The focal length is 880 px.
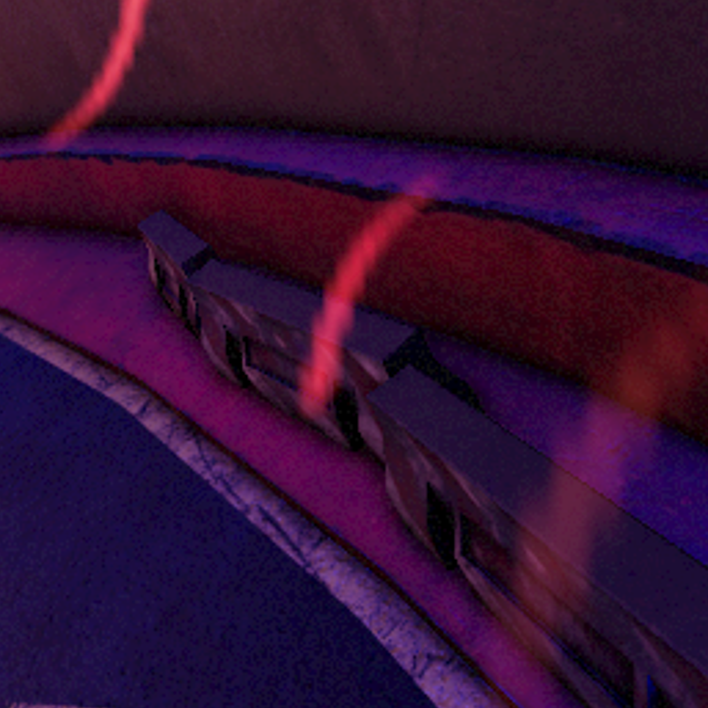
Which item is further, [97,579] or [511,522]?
[97,579]

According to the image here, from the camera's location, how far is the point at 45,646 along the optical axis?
6.05m

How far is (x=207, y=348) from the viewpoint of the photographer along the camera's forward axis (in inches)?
284

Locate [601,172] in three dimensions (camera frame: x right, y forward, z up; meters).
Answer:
(1.33, 5.00, 1.03)

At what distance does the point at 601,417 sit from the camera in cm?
551

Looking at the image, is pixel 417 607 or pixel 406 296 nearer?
pixel 417 607

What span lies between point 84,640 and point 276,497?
151cm

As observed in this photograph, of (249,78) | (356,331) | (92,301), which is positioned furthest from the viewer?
(92,301)

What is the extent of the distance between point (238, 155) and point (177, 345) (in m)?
1.84

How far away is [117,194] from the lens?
398 inches

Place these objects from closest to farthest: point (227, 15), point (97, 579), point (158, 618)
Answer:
1. point (158, 618)
2. point (97, 579)
3. point (227, 15)

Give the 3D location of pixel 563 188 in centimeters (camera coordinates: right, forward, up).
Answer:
(113, 502, 94)

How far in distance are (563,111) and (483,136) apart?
76 cm

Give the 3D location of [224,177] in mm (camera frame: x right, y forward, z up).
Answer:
(-1193, 7890, 1624)

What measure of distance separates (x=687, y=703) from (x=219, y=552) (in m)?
3.24

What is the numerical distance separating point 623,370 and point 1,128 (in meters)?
10.7

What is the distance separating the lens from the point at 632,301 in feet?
15.5

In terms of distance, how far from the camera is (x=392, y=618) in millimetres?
5205

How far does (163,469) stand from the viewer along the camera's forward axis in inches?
276

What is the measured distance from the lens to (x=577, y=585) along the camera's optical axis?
12.6ft

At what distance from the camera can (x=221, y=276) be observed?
6.80 meters

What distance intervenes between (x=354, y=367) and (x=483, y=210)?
3.99 ft
